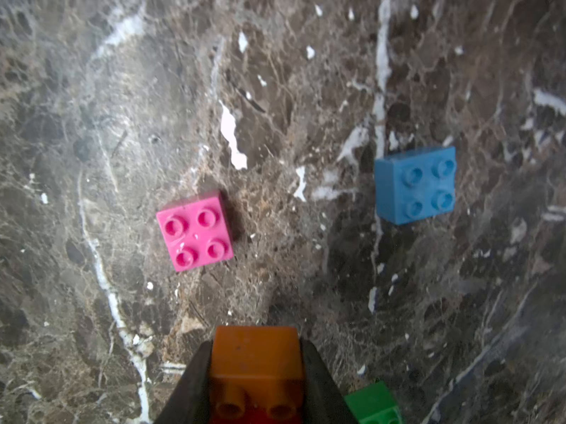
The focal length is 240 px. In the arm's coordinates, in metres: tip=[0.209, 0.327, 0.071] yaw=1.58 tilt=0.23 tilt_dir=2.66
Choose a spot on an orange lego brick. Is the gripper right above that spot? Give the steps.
Orange lego brick: at (256, 358)
Spot straight below the gripper: (253, 353)
Gap right in the image: about -0.001 m
Gap up in the image: about 0.011 m, after correcting for the viewing angle (in raw pixels, the point is below the landing spot)
Image right, in the arm's axes = (cos(yaw), sin(yaw)) = (cos(1.58), sin(1.58)) = (-0.009, 1.000)
Image up, in the arm's axes = (-sin(yaw), cos(yaw)) = (-1.000, -0.009)
Move = gap right * image right + gap up * image up = -0.001 * (-0.009, 1.000) + 0.011 * (-1.000, -0.009) = (-0.011, -0.001) m
Target = tip + move = (0.209, 0.327) + (-0.011, -0.001) = (0.198, 0.326) m
Distance to move = sqrt((-0.011)^2 + (-0.001)^2) = 0.011 m
Lined up (within 0.02 m)? 0.011 < 0.02, so yes
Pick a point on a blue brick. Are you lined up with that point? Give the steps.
Blue brick: at (415, 185)
Spot straight below the gripper: (253, 353)
Gap right in the image: about 0.085 m
Gap up in the image: about 0.057 m
Image right, in the arm's axes = (cos(yaw), sin(yaw)) = (cos(1.58), sin(1.58)) = (-0.009, 1.000)
Image up, in the arm's axes = (-sin(yaw), cos(yaw)) = (-1.000, -0.009)
Move = gap right * image right + gap up * image up = 0.085 * (-0.009, 1.000) + 0.057 * (-1.000, -0.009) = (-0.058, 0.084) m
Target = tip + move = (0.209, 0.327) + (-0.058, 0.084) = (0.151, 0.411) m
Distance to move = sqrt((-0.058)^2 + 0.084^2) = 0.102 m
Lined up (within 0.02 m)? 0.102 >= 0.02, so no
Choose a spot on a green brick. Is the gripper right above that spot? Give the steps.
Green brick: at (375, 403)
Spot straight below the gripper: (253, 353)
Gap right in the image: about 0.095 m
Gap up in the image: about -0.094 m
Image right, in the arm's axes = (cos(yaw), sin(yaw)) = (cos(1.58), sin(1.58)) = (-0.009, 1.000)
Image up, in the arm's axes = (-sin(yaw), cos(yaw)) = (-1.000, -0.009)
Move = gap right * image right + gap up * image up = 0.095 * (-0.009, 1.000) + (-0.094) * (-1.000, -0.009) = (0.093, 0.096) m
Target = tip + move = (0.209, 0.327) + (0.093, 0.096) = (0.302, 0.423) m
Distance to move = sqrt(0.093^2 + 0.096^2) = 0.134 m
Lined up (within 0.02 m)? 0.134 >= 0.02, so no
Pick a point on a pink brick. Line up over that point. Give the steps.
Pink brick: at (195, 231)
Spot straight below the gripper: (253, 353)
Gap right in the image: about -0.026 m
Gap up in the image: about 0.036 m
Image right, in the arm's axes = (cos(yaw), sin(yaw)) = (cos(1.58), sin(1.58)) = (-0.009, 1.000)
Image up, in the arm's axes = (-sin(yaw), cos(yaw)) = (-1.000, -0.009)
Move = gap right * image right + gap up * image up = -0.026 * (-0.009, 1.000) + 0.036 * (-1.000, -0.009) = (-0.036, -0.026) m
Target = tip + move = (0.209, 0.327) + (-0.036, -0.026) = (0.173, 0.301) m
Distance to move = sqrt((-0.036)^2 + (-0.026)^2) = 0.044 m
Already lined up (within 0.02 m)? 0.044 >= 0.02, so no
